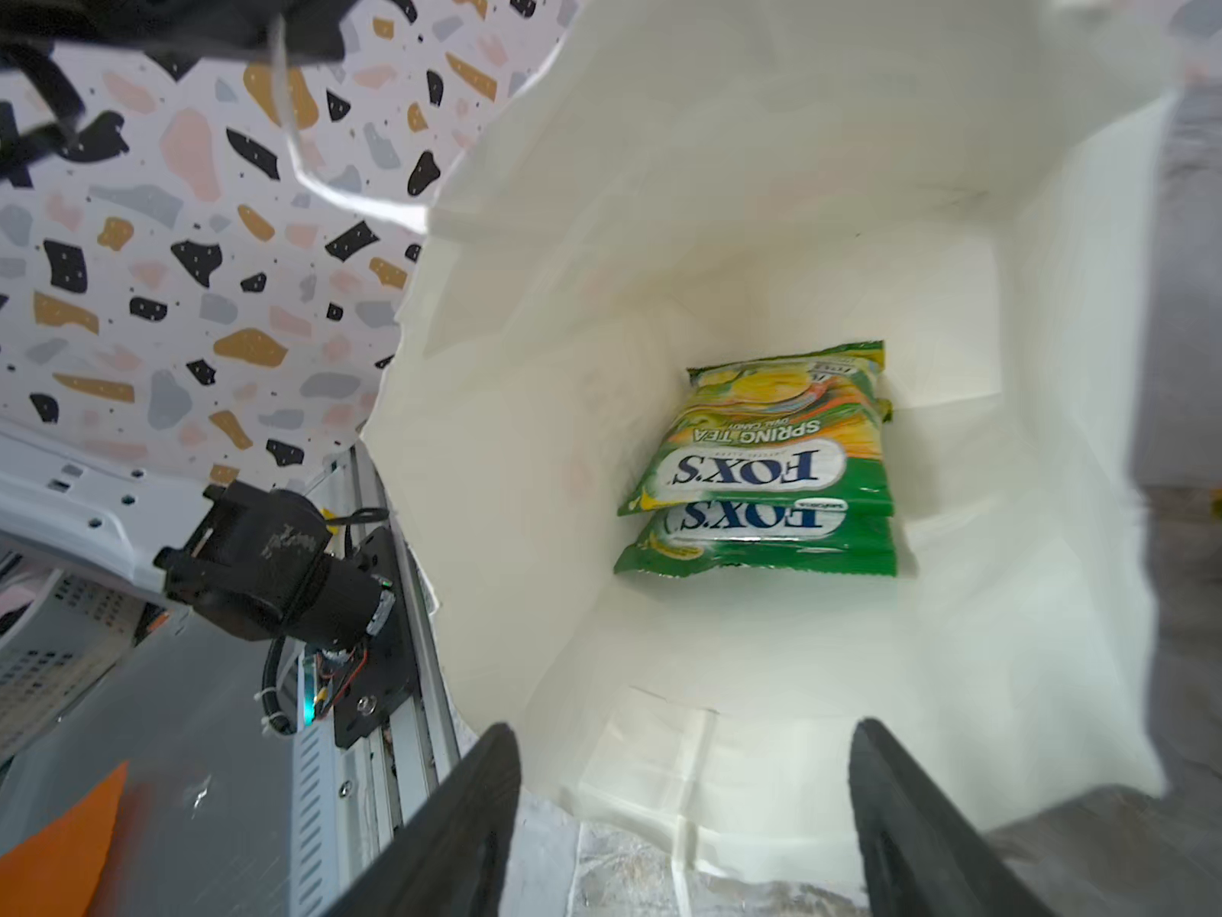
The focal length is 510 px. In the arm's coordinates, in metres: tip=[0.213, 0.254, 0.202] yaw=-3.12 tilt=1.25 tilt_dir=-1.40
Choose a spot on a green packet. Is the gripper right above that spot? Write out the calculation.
Green packet: at (698, 536)
Going straight down, the gripper lands at: (806, 834)
Gap right in the image ≈ -0.037 m
Gap up in the image ≈ 0.120 m
Image right, in the arm's axes = (cos(yaw), sin(yaw)) = (cos(-3.12), sin(-3.12)) = (-1.000, -0.022)
Image up, in the arm's axes = (-sin(yaw), cos(yaw)) = (0.022, -1.000)
Move = gap right · image right + gap up · image up = -0.037 · (-1.000, -0.022) + 0.120 · (0.022, -1.000) = (0.040, -0.119) m
New position = tip + move = (0.213, 0.254) + (0.040, -0.119) = (0.253, 0.135) m
Length of the move = √(0.040² + (-0.119)²) = 0.126 m
Lined up (within 0.02 m)? 0.126 ≥ 0.02, so no
